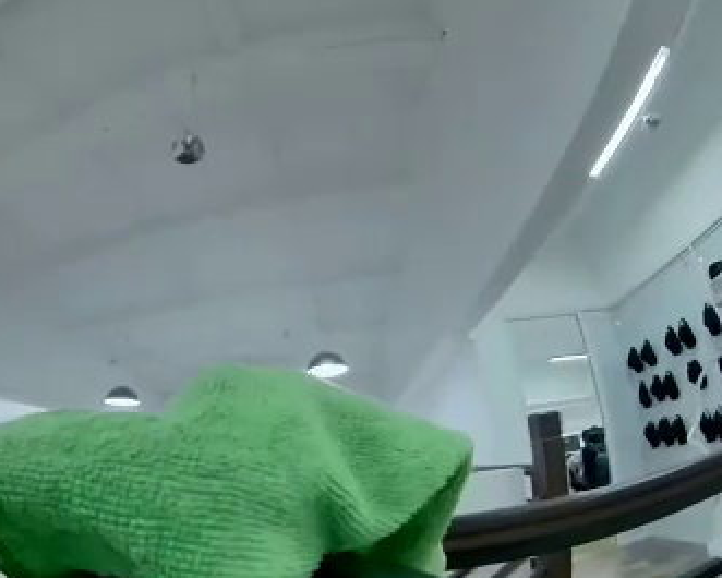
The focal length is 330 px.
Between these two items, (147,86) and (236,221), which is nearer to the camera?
(147,86)

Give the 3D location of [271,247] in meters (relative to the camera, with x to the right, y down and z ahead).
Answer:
(-0.980, -0.490, 3.688)

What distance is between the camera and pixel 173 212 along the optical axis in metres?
2.941

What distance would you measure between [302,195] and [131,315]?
9.631ft

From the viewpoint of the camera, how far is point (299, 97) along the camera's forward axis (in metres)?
2.400

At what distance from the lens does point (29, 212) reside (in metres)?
2.231

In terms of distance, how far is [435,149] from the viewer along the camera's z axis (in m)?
2.742

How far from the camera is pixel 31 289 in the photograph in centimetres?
284.9

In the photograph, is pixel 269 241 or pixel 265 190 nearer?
pixel 265 190

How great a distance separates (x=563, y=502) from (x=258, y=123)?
111.32 inches

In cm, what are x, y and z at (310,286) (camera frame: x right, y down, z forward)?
(-65.2, -4.0, 440.0)

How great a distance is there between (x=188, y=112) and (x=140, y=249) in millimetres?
1705

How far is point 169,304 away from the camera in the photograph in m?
3.972

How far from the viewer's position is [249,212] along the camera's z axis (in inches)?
126.45

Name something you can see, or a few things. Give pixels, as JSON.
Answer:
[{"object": "cloth", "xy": [214, 487]}]

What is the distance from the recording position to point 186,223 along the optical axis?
10.147 ft

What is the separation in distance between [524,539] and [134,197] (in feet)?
11.317

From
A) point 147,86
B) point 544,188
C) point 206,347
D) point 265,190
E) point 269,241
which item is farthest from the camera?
point 206,347
